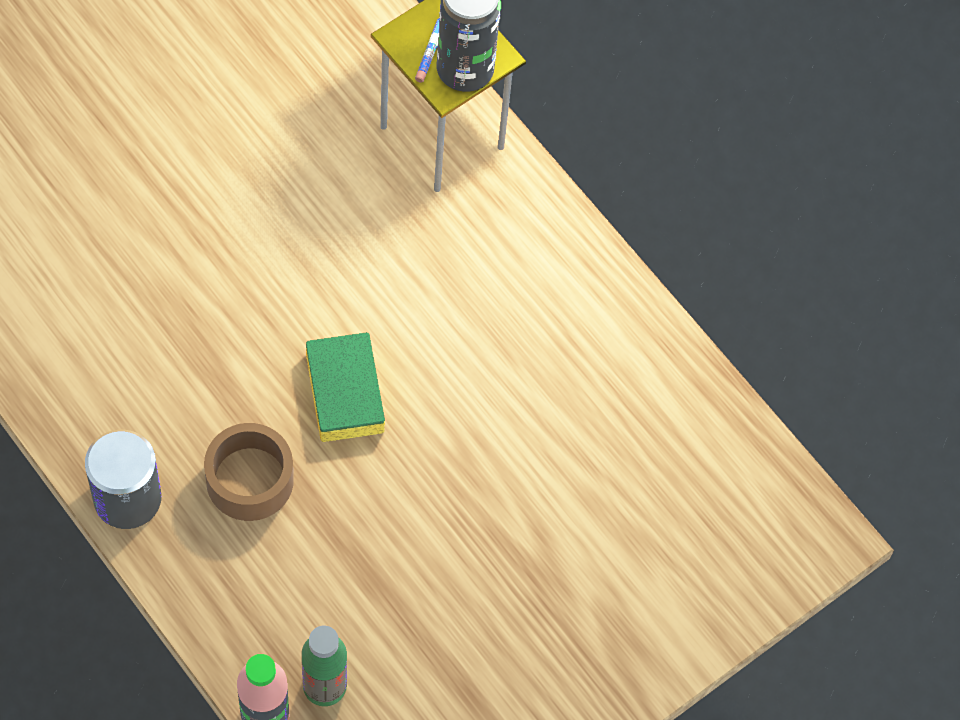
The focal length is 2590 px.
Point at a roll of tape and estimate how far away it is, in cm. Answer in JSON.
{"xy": [238, 442], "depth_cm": 283.9}
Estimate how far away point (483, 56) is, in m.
2.771
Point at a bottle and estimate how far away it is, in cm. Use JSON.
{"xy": [324, 667], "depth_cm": 263.5}
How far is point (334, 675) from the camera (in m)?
2.653
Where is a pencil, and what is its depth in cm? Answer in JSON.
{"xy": [428, 54], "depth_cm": 284.1}
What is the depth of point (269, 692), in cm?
260.9
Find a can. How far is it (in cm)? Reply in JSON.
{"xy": [123, 479], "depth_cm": 271.9}
